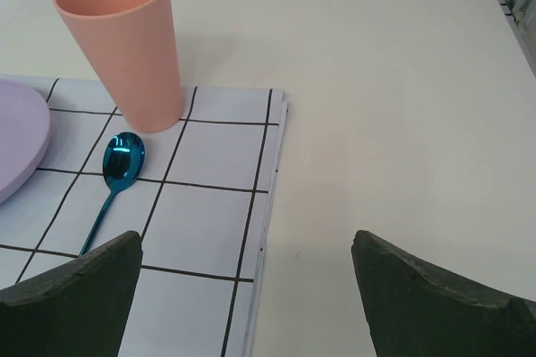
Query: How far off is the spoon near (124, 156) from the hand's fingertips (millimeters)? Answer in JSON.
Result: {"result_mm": 197}
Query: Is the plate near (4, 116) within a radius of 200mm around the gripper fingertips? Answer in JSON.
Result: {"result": false}
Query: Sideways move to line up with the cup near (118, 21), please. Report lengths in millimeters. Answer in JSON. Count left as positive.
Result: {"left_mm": 91}
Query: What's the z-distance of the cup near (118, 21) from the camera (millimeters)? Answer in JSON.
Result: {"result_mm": 248}
